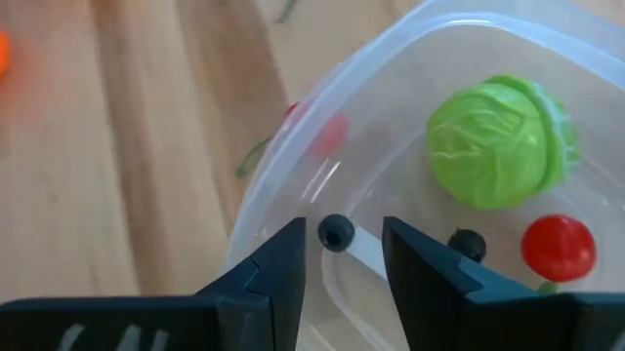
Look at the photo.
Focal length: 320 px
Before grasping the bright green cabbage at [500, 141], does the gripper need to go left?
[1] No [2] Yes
1

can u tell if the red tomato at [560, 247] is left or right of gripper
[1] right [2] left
1

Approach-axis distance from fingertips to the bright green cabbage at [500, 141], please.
0.7 in

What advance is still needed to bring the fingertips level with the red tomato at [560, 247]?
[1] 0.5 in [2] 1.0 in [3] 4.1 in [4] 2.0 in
1

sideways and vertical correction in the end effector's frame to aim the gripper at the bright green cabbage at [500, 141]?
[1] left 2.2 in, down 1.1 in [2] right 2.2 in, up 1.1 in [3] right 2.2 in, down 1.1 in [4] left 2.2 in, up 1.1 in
2

